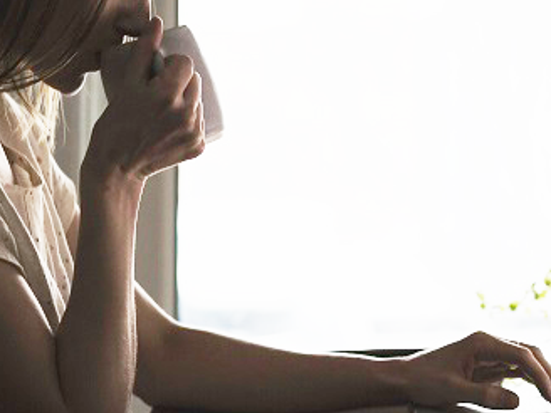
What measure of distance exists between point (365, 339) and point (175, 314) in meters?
0.32

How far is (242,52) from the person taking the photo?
2254 mm

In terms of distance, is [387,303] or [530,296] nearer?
[530,296]

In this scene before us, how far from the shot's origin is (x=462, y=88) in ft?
7.37

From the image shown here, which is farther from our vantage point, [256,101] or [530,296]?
[256,101]

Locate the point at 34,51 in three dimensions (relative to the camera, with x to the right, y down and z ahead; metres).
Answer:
(-0.22, -0.14, 1.26)

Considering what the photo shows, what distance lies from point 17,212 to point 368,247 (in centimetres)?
114

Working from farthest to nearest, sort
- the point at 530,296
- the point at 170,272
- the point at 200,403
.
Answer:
the point at 170,272, the point at 530,296, the point at 200,403

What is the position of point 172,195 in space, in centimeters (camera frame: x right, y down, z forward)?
(-17, -2, 222)

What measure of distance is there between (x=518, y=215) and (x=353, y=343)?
350 millimetres

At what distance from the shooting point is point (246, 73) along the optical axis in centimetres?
225

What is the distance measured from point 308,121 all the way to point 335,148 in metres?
0.06

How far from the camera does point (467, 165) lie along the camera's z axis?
7.40ft

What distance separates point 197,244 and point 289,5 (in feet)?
1.41

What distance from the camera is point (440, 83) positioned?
88.6 inches

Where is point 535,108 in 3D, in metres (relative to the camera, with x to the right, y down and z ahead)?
(0.44, -0.16, 2.24)

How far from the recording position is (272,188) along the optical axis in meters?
2.29

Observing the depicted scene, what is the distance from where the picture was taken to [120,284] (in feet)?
3.87

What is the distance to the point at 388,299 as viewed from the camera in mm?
2318

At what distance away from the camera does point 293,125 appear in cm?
227

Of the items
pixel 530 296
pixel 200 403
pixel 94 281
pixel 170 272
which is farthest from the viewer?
pixel 170 272

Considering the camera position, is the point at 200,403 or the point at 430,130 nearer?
the point at 200,403

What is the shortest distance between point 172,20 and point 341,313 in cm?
57
